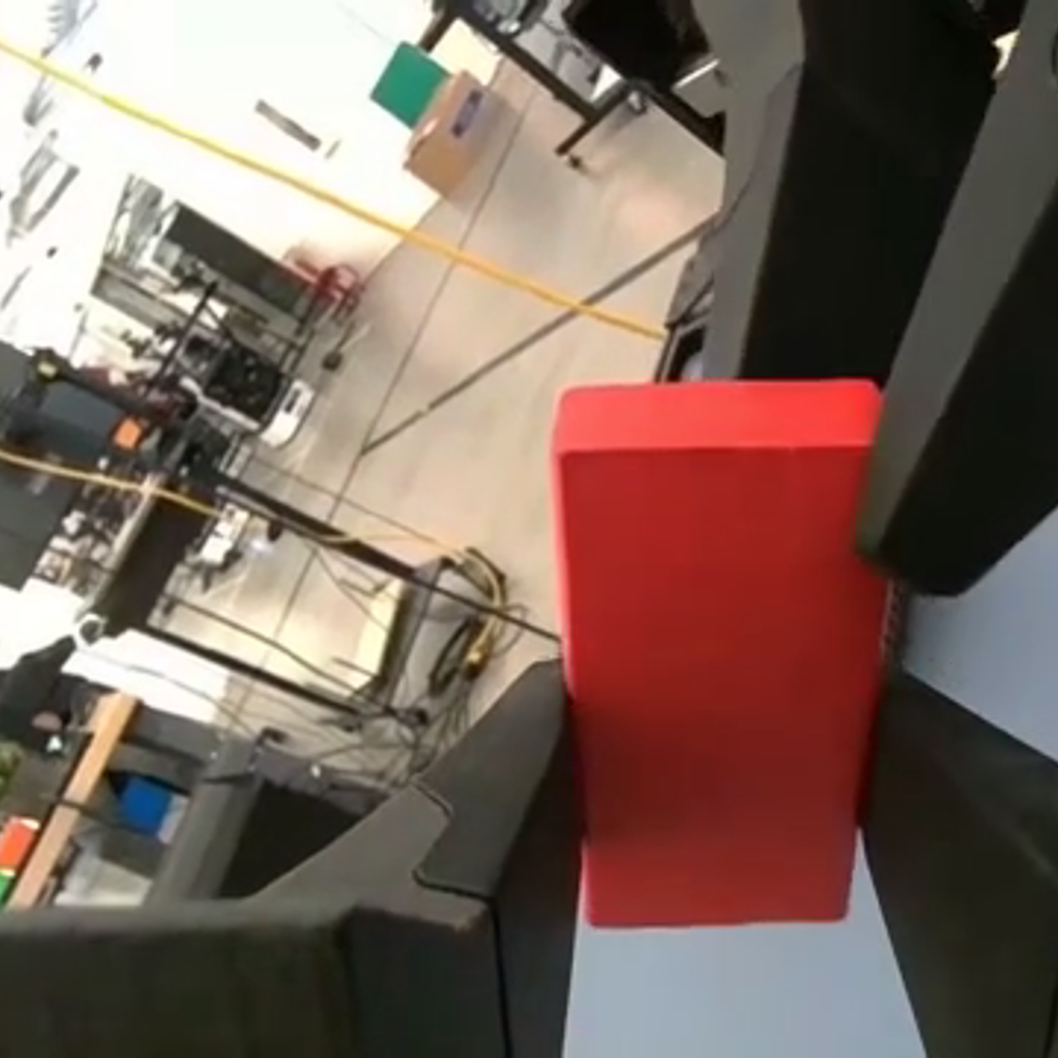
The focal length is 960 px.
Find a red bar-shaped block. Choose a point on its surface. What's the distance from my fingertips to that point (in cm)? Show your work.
Where the fingertips would meet: pixel (740, 703), depth ≈ 11.0 cm
Red bar-shaped block: pixel (724, 601), depth ≈ 10.0 cm
Ahead = object depth - fingertip depth = 10.0 - 11.0 = -1.0 cm
Right of the fingertips ≈ -0.3 cm
Down from the fingertips ≈ -1.2 cm
Total distance = √(ahead² + right² + down²) = √((-1.0)² + (-0.3)² + (-1.2)²) = 1.6 cm
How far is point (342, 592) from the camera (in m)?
3.67
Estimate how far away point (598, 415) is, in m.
0.09
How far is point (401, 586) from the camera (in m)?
3.28
